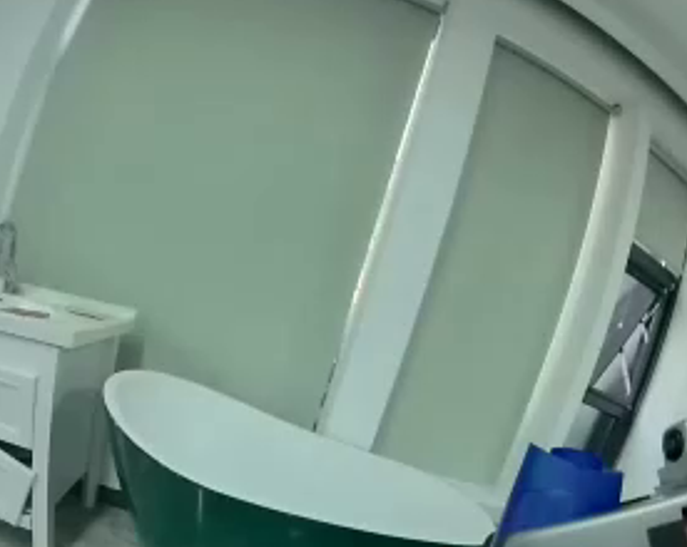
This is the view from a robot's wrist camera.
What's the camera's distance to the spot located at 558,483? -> 0.13 m
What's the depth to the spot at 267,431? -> 1.22 m
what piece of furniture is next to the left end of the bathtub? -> a white cabinet with drawers is next to it.
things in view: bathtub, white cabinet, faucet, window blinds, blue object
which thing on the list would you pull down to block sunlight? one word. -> blinds
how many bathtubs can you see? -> there is one bathtub.
